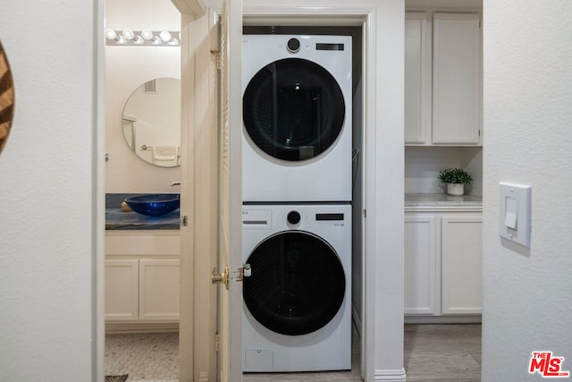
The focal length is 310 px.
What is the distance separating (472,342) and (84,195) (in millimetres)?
2552

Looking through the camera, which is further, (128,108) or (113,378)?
(128,108)

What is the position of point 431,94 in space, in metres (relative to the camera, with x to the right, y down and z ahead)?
(1.17, -0.77, 2.51)

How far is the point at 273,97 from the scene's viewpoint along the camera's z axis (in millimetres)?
1809

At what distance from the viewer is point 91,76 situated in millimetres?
740

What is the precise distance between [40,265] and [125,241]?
161 centimetres

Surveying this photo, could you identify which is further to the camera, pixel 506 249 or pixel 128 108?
pixel 128 108

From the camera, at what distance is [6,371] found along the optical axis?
0.57m

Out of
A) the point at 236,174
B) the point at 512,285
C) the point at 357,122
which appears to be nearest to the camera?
the point at 512,285

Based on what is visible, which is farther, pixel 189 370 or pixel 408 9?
pixel 408 9

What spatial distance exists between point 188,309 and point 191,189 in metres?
0.67

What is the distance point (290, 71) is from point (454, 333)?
220cm

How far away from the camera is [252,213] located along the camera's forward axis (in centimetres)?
185

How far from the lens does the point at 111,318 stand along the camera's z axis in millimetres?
2135

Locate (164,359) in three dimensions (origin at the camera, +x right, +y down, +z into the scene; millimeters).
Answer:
(-780, 1082, 2018)

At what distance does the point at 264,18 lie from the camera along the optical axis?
1735 millimetres

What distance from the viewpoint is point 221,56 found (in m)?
1.61

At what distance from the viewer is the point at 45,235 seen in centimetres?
63

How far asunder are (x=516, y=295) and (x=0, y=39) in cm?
102

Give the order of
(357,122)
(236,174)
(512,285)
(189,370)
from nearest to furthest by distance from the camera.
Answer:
(512,285)
(236,174)
(189,370)
(357,122)

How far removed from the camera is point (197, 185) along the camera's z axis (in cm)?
175

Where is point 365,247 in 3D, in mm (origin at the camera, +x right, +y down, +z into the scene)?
(450, 317, 1761)

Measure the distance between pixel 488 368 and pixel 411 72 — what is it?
2.32m
